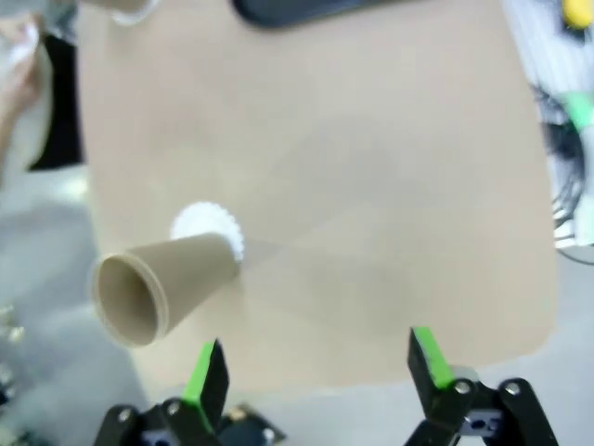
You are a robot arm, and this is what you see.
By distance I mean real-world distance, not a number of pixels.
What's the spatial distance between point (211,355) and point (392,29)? 0.352 m or so.
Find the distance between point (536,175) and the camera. The depth is 0.295 m.
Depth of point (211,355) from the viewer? 0.119 m from the camera.
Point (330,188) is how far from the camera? 0.357 m or so.
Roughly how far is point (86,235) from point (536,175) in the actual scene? Just about 1.924 m.
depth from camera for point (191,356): 0.443 m or so.
